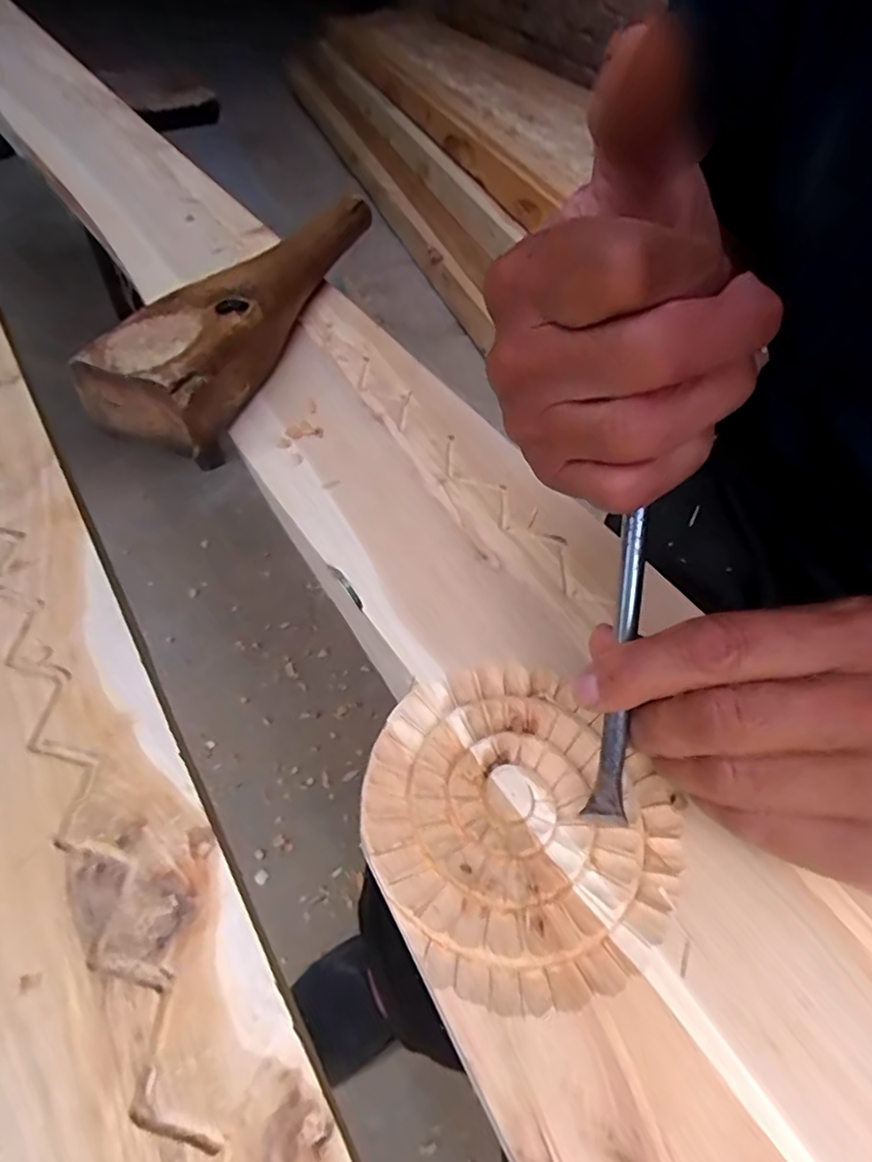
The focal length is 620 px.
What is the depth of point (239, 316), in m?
0.369
